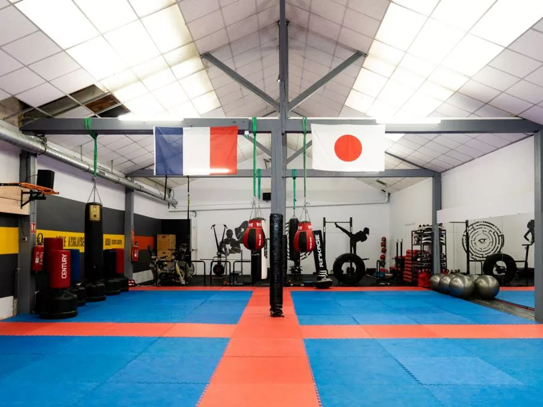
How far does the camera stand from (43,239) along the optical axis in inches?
294

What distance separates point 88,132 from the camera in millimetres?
6684

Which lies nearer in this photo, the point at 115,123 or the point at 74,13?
the point at 74,13

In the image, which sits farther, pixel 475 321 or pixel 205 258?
pixel 205 258

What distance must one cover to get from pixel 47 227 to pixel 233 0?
217 inches

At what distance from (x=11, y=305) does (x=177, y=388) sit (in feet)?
15.7

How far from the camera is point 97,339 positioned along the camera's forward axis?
5.18 m

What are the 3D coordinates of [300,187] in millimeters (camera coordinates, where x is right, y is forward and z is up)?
(1057, 14644, 604)

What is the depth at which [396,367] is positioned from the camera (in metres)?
4.08

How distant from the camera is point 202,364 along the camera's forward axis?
13.6ft

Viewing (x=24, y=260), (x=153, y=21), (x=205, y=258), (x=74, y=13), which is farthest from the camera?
(x=205, y=258)

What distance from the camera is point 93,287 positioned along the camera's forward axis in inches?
328

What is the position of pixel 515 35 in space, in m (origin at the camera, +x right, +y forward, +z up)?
(3.02, 4.91, 2.08)

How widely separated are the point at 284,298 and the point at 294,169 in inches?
137

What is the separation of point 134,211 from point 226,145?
711 cm

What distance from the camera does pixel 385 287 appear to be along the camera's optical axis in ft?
36.3

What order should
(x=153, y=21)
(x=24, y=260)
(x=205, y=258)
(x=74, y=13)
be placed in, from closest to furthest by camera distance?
(x=74, y=13) → (x=153, y=21) → (x=24, y=260) → (x=205, y=258)

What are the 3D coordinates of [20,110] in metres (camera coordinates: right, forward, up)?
(-3.96, 6.30, 1.47)

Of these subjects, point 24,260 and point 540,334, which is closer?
point 540,334

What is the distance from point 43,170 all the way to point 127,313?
2.80m

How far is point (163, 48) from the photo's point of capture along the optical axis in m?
6.42

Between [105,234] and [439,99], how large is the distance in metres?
8.51

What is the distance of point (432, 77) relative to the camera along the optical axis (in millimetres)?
6751
